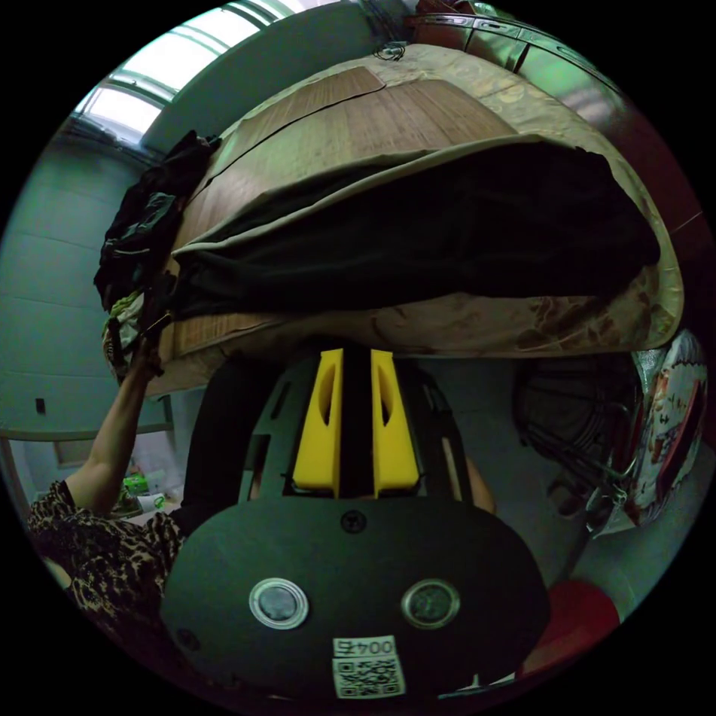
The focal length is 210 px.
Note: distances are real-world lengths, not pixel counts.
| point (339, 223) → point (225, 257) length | 0.331 meters. |
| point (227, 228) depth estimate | 0.468 meters. |
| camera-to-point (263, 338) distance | 0.395 meters. |
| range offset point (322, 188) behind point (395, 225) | 0.064 meters. |
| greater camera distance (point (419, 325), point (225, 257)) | Point (225, 257). |
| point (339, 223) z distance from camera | 0.320 meters. |
